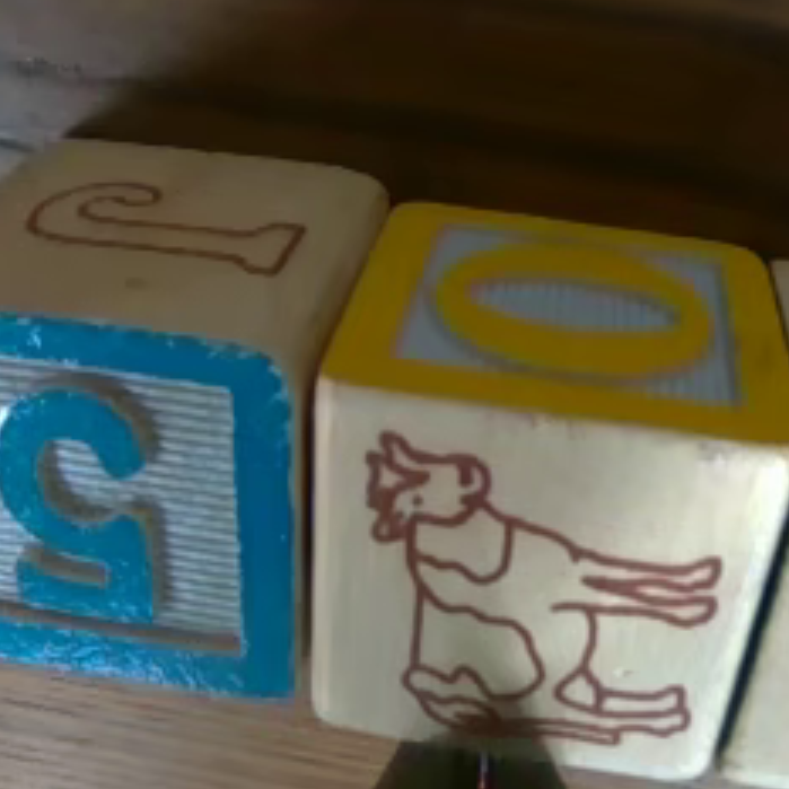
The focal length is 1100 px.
Q1. Which way would a fan aimed from the blue-faced end block at pixel 66,624 at the yellow-faced block at pixel 557,458 push the air, right or left as seen by the camera?
A1. Right.

Q2. Should a person facing the camera turn left to look at the blue-faced end block at pixel 66,624?
A2. No.

